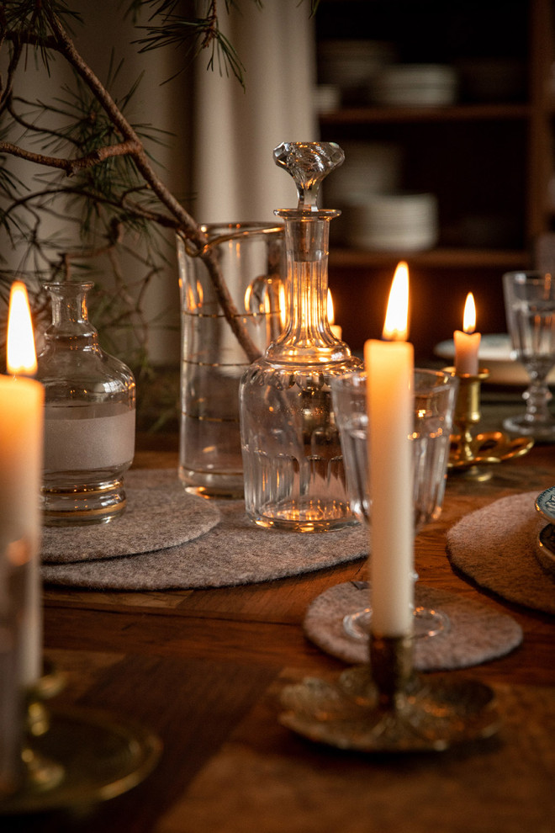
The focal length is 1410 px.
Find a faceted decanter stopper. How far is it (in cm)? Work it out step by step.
Pixel: (309, 167)
Endpoints: (306, 209), (309, 141)
Apparent size = √((309 − 306)² + (209 − 141)²) = 68 px
Physical size ≈ 4.6 cm
Depth = focal length × physical size ÷ apparent size = 1410 × 4.6 ÷ 68 = 95.4 cm
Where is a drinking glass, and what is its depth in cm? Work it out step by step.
Pixel: (425, 466)
Endpoints: (414, 635), (417, 368)
Apparent size = √((417 − 414)² + (635 − 368)²) = 267 px
Physical size ≈ 14.7 cm
Depth = focal length × physical size ÷ apparent size = 1410 × 14.7 ÷ 267 = 77.6 cm
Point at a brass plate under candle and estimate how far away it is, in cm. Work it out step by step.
Pixel: (389, 728)
Endpoints: (285, 711), (499, 716)
Apparent size = √((499 − 285)² + (716 − 711)²) = 214 px
Physical size ≈ 10.2 cm
Depth = focal length × physical size ÷ apparent size = 1410 × 10.2 ÷ 214 = 67.2 cm
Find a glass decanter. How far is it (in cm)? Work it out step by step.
Pixel: (297, 374)
Endpoints: (290, 529), (310, 142)
Apparent size = √((310 − 290)² + (529 − 142)²) = 388 px
Physical size ≈ 26.1 cm
Depth = focal length × physical size ÷ apparent size = 1410 × 26.1 ÷ 388 = 94.8 cm
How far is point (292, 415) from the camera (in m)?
0.941
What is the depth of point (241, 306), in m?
1.051
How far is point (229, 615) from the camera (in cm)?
81.5
